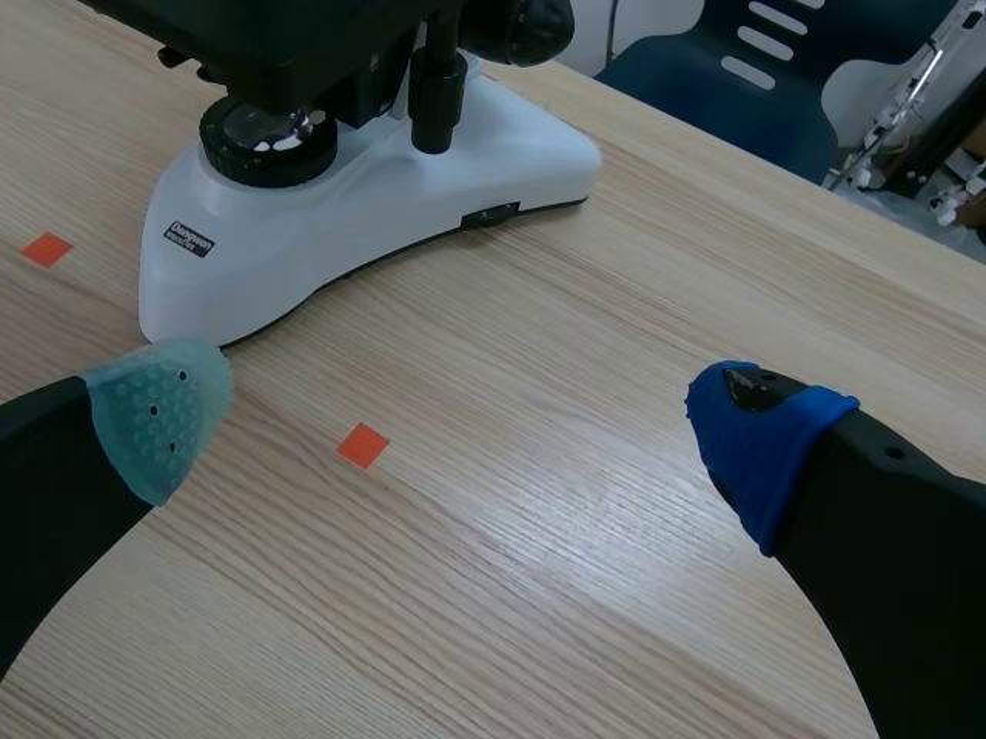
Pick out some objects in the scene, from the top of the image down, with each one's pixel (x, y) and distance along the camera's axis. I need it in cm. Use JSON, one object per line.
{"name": "dark blue plastic chair", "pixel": [786, 125], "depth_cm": 109.0}
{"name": "white and black microscope", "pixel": [345, 136], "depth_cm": 31.6}
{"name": "orange square sticker", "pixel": [46, 250], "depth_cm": 33.3}
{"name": "orange square sticker", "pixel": [362, 447], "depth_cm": 30.5}

